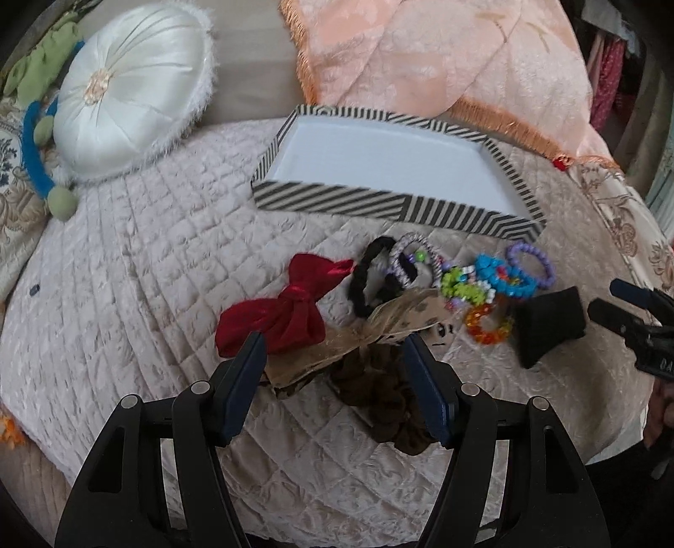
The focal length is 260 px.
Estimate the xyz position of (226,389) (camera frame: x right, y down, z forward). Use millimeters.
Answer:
(-35, 37, 74)

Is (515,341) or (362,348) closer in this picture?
(362,348)

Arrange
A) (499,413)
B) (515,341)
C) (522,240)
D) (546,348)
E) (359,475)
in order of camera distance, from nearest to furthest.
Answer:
(499,413) < (359,475) < (546,348) < (515,341) < (522,240)

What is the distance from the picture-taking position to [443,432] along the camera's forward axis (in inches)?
2.46

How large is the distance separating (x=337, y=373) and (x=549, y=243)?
12.72 inches

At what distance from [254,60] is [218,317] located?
482mm

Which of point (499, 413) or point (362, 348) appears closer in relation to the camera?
point (499, 413)

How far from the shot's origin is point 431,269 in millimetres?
219

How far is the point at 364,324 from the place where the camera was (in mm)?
152

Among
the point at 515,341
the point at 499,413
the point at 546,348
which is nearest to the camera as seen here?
the point at 499,413

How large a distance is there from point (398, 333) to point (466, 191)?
0.241m

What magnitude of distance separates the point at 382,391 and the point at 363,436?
0.036 meters

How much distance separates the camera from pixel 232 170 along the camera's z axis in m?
0.308

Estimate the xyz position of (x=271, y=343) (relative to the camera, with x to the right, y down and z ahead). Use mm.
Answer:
(-35, 37, 139)

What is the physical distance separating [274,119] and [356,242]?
37.3cm

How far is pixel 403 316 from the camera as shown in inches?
5.93

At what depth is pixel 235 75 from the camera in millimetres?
374

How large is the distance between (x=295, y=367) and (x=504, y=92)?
0.593 metres

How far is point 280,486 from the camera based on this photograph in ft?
0.397

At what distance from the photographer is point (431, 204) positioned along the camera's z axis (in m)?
0.226

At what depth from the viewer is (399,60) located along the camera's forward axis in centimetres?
33.8

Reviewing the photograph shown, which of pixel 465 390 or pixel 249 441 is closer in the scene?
pixel 465 390

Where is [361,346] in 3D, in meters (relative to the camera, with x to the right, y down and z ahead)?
(0.016, 0.040, 0.145)
